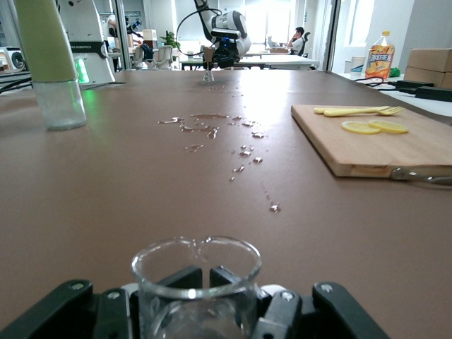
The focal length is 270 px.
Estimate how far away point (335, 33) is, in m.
1.451
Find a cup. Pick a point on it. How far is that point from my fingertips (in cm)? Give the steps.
Where the fingertips would meet: pixel (209, 270), depth: about 16.4 cm
Cup: pixel (219, 292), depth: about 10.8 cm
Forward = object depth - fingertip depth = 10.8 - 16.4 = -5.6 cm
Right of the fingertips: about 0.7 cm
Down from the fingertips: about -1.1 cm
Total distance = sqrt(forward^2 + right^2 + down^2) = sqrt((-5.6)^2 + 0.7^2 + (-1.1)^2) = 5.7 cm
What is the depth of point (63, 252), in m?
0.203
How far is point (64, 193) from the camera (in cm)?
28.4
